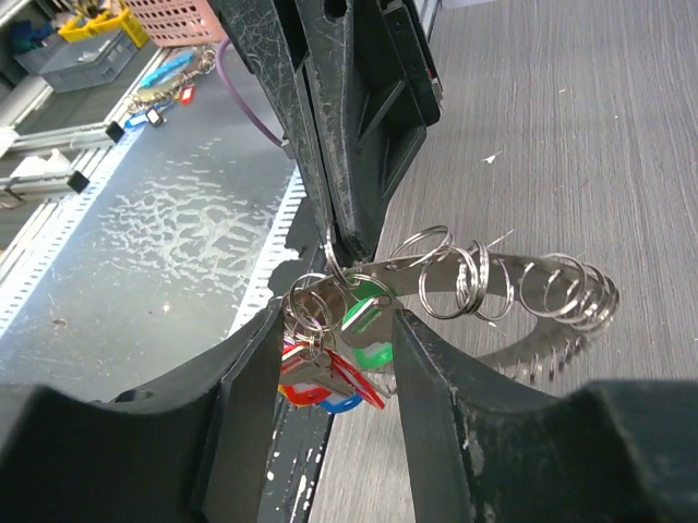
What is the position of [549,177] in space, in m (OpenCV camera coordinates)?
(0.199, -0.087, 0.412)

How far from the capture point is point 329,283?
0.503ft

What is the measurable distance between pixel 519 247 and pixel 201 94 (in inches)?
23.44

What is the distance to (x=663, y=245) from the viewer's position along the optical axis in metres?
0.341

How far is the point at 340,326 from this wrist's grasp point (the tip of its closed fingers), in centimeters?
0.9

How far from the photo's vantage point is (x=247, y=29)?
148mm

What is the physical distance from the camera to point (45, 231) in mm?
643

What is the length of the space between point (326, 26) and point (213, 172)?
1.579 ft

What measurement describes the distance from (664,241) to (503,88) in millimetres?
257

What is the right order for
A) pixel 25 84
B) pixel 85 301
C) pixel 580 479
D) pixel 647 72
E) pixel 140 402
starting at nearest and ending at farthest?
pixel 580 479 < pixel 140 402 < pixel 647 72 < pixel 85 301 < pixel 25 84

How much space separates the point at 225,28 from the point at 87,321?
1.490 feet

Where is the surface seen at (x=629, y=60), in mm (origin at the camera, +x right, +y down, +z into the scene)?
(313, -225, 462)

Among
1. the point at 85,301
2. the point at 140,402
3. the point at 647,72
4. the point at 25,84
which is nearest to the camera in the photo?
the point at 140,402

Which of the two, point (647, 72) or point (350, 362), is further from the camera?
point (647, 72)

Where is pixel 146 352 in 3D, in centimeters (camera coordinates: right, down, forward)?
(-20.6, 9.0, 44.6)

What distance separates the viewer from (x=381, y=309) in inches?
6.06

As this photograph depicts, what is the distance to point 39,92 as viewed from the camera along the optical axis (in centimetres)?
332.8

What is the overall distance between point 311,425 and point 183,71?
0.701 m

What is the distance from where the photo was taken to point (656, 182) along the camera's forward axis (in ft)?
1.224

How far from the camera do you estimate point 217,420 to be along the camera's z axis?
74 mm

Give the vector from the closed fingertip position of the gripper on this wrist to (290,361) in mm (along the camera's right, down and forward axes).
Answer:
(-18, 19, 17)

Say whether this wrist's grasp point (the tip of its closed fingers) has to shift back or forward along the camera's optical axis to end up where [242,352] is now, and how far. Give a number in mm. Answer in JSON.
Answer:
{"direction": "back", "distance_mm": 48}

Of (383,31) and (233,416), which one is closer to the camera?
(233,416)

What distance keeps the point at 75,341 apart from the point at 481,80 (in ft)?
1.879

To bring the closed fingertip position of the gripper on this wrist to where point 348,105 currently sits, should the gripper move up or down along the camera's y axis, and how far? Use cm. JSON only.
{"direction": "up", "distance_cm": 7.1}

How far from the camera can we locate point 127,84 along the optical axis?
113.68 inches

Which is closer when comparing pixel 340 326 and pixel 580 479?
pixel 580 479
